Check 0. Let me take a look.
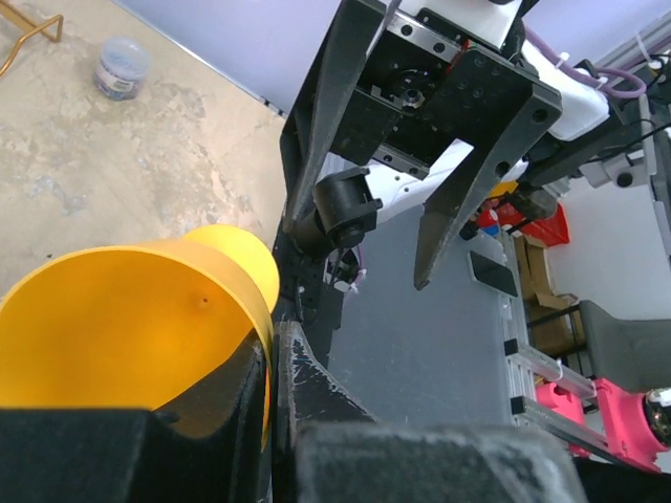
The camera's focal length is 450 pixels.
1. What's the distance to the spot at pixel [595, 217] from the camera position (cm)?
About 276.2 centimeters.
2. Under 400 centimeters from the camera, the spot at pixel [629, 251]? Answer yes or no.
Yes.
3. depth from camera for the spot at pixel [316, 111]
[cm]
23.6 centimeters from the camera.
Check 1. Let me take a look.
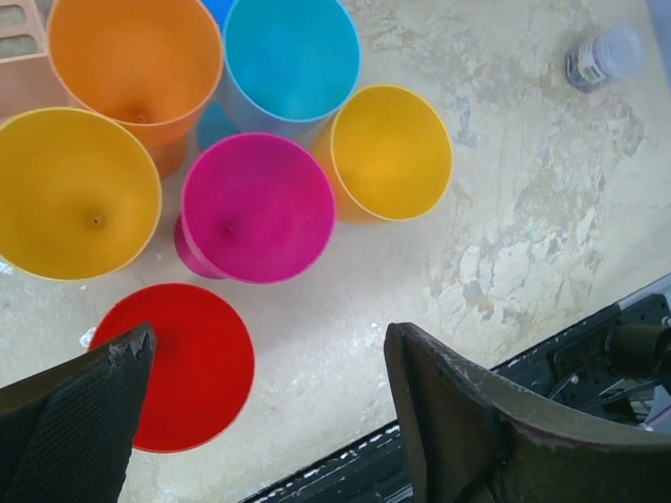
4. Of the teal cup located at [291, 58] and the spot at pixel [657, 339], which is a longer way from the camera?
Farther: the spot at pixel [657, 339]
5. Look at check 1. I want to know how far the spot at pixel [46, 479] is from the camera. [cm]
I'd estimate 8.1 centimeters.
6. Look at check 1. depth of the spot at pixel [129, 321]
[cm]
Maybe 22.8 centimeters.
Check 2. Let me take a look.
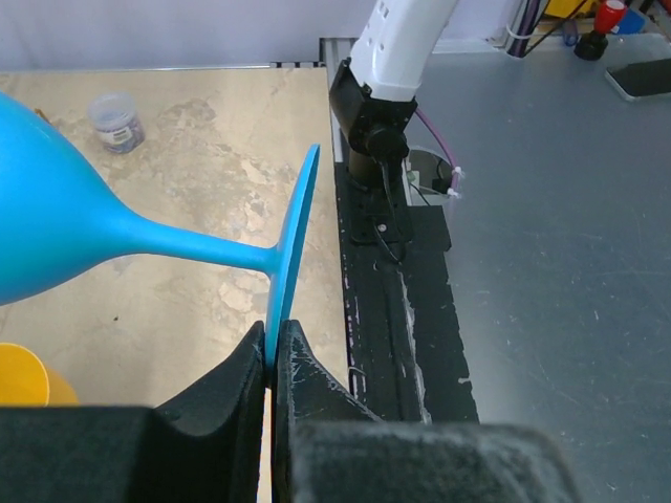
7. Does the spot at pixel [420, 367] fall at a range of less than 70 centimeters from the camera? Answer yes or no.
Yes.
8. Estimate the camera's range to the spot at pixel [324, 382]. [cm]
I'd estimate 9.4 centimeters.
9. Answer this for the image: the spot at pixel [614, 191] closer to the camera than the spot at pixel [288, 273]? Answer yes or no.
No.
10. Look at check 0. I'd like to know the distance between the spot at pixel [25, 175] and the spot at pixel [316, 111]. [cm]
I'd say 39.1 centimeters.
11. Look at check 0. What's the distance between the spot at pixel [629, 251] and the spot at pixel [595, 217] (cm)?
Straight line: 33.0 centimeters.
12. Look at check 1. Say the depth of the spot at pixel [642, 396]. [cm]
The depth is 56.5 centimeters.
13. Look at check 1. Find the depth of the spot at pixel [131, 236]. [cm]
25.9 centimeters, roughly.
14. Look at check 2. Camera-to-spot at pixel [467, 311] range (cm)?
It's about 47.4 centimeters away.
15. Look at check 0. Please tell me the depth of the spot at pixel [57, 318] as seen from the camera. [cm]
Depth: 13.6 centimeters.
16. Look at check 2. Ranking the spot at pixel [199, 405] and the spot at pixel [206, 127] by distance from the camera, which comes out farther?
The farther one is the spot at pixel [206, 127].
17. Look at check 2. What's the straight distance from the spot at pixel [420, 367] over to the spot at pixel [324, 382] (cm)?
Around 36.3 centimeters, point to point.
